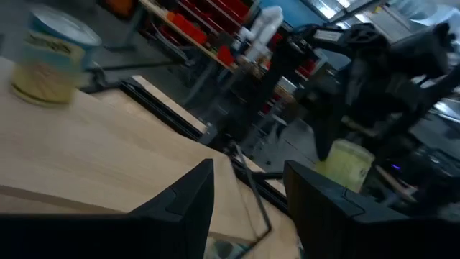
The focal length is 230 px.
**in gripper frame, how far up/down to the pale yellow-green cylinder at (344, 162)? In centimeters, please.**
8.6 down

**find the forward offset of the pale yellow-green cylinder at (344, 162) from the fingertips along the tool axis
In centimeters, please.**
17.6

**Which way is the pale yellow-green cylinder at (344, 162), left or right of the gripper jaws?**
right

